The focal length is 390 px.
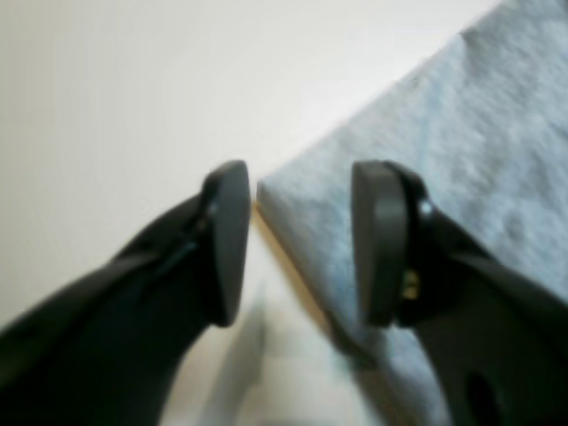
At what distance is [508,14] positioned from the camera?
187 millimetres

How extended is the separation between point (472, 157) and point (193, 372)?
0.168 meters

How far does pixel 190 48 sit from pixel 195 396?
0.575 ft

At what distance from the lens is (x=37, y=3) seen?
0.729 feet

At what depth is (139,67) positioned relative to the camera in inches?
8.38

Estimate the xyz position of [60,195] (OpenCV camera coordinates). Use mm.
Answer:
(-115, -9, 210)

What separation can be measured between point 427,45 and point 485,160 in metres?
0.067

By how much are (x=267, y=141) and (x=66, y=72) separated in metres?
0.117

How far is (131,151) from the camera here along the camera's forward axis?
0.209 meters

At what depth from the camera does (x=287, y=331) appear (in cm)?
18.9

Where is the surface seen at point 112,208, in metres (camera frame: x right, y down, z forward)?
(-0.087, -0.003, 0.206)

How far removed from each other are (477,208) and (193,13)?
0.178 meters

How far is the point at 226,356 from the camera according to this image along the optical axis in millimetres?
190

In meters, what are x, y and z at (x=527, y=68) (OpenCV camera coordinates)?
(0.120, -0.071, 0.183)

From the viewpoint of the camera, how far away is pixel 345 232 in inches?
7.03

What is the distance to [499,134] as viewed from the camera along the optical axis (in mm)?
183

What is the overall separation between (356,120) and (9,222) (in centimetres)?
18.4

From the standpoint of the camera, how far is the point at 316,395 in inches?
7.24
